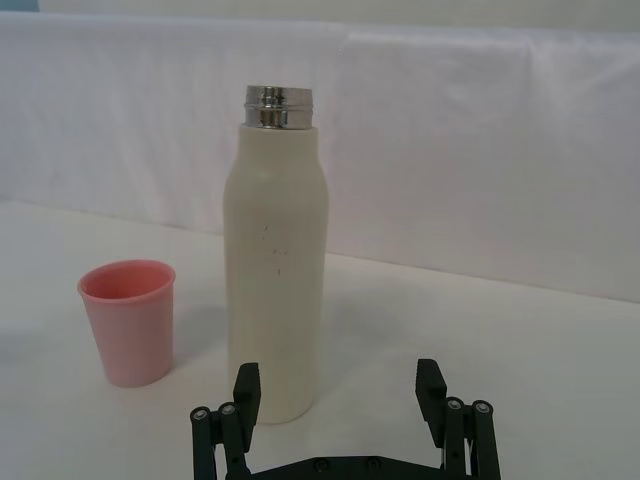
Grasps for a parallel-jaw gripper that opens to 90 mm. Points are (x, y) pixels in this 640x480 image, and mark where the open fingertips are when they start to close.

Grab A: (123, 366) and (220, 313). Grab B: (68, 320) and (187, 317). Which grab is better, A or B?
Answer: B

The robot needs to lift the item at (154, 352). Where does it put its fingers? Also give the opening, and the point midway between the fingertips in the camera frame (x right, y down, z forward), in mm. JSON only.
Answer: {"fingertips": [[67, 323], [191, 300]], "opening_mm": 89, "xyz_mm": [-149, 51, 307]}

